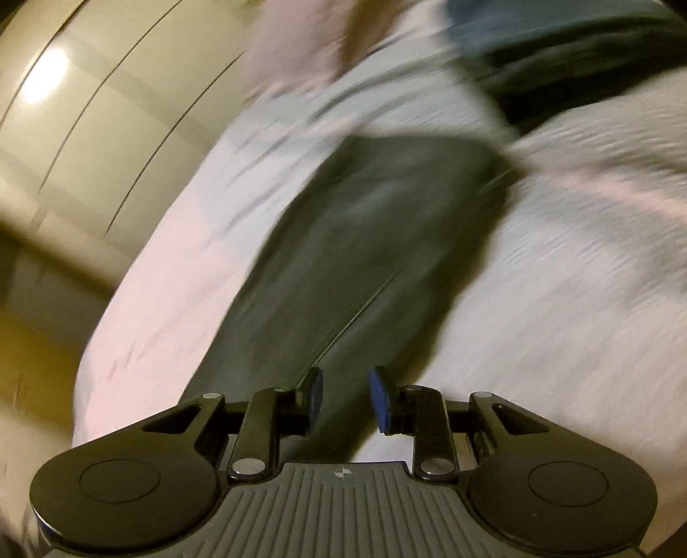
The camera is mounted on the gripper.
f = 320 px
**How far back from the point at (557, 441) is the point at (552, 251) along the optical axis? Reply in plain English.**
Just about 3.9 inches.

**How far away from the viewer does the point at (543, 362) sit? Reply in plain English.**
Somewhere near 5.3 inches.

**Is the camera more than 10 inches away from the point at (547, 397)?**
No.

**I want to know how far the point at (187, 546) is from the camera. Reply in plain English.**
Somewhere near 1.3 inches.

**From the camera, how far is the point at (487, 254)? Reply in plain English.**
The point at (487, 254) sits about 7.2 inches away.

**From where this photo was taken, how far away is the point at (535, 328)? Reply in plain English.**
I'd say 5.8 inches.

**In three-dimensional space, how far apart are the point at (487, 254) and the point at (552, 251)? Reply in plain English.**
Approximately 1.7 inches.

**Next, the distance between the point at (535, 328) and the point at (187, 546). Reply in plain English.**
Close to 6.8 inches.

